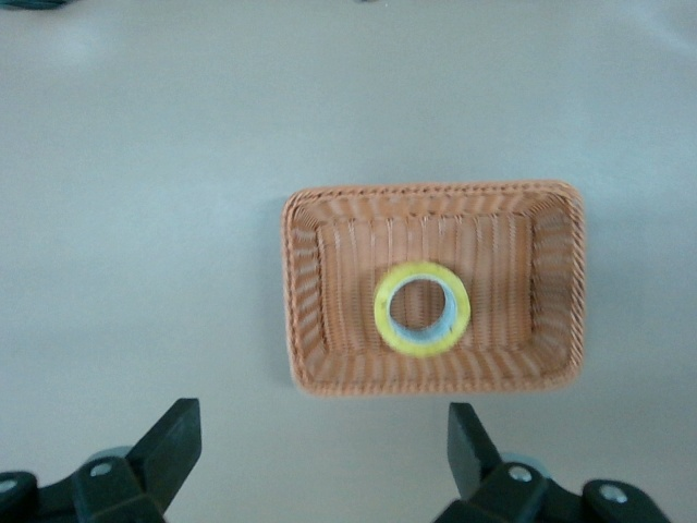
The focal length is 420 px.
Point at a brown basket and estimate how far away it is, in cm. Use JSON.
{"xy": [509, 239], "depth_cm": 54.3}
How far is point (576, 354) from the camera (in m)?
0.493
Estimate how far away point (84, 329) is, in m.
0.565
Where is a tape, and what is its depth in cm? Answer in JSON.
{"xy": [427, 342], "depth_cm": 55.1}
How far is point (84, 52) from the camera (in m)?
0.525
